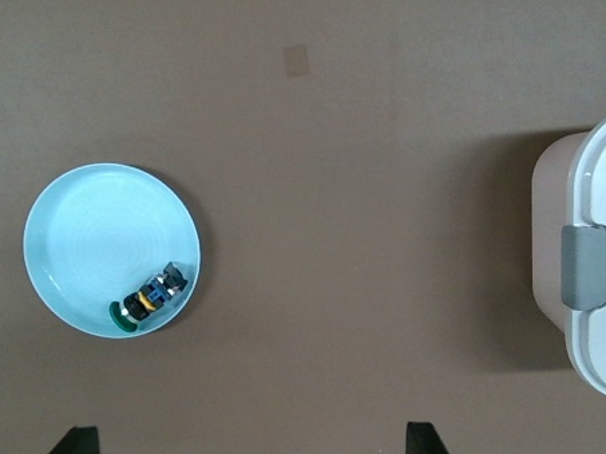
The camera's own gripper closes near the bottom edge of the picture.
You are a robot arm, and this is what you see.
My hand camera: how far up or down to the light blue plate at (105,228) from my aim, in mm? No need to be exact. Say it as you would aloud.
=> thirty-eight millimetres up
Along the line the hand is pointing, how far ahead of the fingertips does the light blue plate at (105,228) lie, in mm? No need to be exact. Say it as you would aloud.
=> three hundred eighty-seven millimetres
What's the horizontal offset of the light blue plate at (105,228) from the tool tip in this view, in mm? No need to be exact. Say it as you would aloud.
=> one hundred eighty-five millimetres to the left
